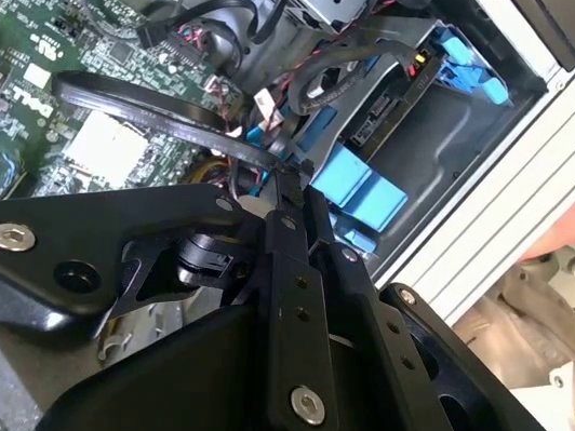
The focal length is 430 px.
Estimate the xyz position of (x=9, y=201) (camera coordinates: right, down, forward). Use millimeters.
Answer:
(-50, -3, 74)

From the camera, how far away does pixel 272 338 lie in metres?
0.073

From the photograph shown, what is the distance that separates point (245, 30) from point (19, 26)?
0.149 meters

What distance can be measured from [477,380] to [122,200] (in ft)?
0.285

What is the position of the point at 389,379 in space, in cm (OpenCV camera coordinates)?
(1.8, 2.9, 7.6)

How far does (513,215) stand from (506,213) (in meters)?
0.012

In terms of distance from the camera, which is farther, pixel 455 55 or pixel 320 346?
pixel 455 55

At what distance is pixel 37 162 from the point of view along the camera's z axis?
0.305 meters

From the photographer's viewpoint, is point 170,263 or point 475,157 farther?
point 475,157

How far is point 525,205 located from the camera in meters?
0.472

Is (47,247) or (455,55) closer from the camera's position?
(47,247)

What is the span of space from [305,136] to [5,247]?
202 millimetres

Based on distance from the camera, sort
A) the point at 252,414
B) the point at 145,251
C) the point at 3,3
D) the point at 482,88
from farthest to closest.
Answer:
the point at 3,3
the point at 482,88
the point at 145,251
the point at 252,414

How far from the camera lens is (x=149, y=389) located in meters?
0.062

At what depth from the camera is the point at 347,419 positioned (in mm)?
73

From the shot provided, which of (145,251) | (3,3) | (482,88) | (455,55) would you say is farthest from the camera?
(3,3)

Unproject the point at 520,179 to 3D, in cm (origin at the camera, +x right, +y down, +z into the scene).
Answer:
(24.4, -3.7, 45.3)

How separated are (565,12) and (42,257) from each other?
23.3 centimetres

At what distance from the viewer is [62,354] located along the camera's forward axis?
6.5cm

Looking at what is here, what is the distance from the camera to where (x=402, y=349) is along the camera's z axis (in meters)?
0.085

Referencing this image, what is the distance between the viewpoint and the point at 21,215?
73 millimetres

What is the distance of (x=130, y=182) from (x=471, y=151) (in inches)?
9.52

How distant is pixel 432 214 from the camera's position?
236 millimetres
